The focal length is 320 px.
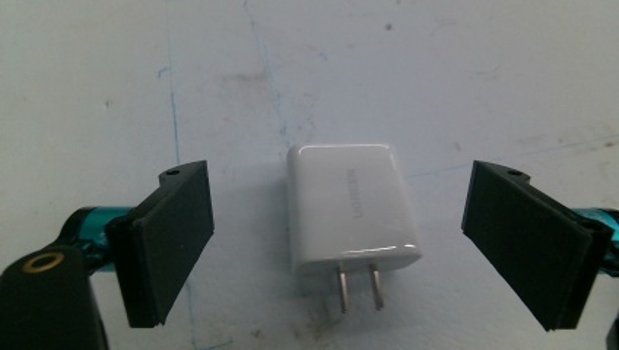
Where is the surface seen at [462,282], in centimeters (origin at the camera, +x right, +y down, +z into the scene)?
(6.5, 4.6, 13.5)

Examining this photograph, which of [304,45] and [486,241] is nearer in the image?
[486,241]

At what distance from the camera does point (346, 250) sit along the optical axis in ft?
0.356

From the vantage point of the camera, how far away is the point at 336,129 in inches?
6.68

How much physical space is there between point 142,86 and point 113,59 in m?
0.029

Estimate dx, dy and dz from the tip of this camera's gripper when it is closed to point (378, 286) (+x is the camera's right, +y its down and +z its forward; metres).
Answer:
(0.017, 0.035, 0.007)

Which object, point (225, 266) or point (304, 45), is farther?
point (304, 45)

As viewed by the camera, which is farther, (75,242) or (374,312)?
(374,312)

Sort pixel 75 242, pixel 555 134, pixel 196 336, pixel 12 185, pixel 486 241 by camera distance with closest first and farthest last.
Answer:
pixel 75 242 < pixel 486 241 < pixel 196 336 < pixel 12 185 < pixel 555 134

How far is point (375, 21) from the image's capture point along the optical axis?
0.221 meters

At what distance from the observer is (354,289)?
0.130 metres

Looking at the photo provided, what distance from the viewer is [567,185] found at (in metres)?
0.166

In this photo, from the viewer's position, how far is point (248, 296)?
12.4 cm

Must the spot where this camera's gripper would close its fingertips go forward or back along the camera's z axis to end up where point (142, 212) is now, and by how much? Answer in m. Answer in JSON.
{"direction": "back", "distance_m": 0.044}

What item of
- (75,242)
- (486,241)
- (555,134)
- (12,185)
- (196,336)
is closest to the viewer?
(75,242)

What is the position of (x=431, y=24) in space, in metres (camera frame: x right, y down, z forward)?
(0.087, -0.109, 0.226)

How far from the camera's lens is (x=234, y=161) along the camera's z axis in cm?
15.4

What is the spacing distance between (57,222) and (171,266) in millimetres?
90

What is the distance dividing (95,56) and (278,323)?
176mm

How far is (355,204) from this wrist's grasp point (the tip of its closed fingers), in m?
0.009

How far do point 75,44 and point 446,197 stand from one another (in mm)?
222

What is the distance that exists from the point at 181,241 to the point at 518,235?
8.7cm

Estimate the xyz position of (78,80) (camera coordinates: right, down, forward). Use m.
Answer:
(-0.125, -0.051, 0.169)

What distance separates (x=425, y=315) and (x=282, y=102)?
125mm

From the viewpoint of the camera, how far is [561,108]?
19.5 centimetres

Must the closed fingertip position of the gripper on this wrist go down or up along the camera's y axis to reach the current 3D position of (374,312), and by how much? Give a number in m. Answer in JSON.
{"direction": "down", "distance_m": 0.048}

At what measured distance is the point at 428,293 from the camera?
13.2 cm
